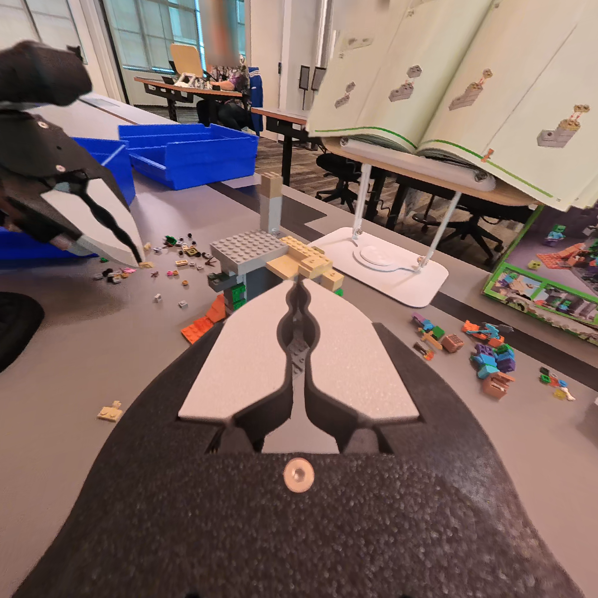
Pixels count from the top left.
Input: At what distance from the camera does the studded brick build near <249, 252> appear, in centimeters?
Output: The studded brick build near <249, 252> sits about 24.4 cm away.
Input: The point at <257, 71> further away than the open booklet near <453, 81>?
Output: Yep.
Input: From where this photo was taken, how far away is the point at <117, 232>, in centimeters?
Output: Looks like 26.7 cm.
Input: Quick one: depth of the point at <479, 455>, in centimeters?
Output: Close to 5.6 cm.
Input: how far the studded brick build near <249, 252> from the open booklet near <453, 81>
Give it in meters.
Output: It's about 0.315 m.
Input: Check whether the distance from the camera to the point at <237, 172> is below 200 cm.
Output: Yep.
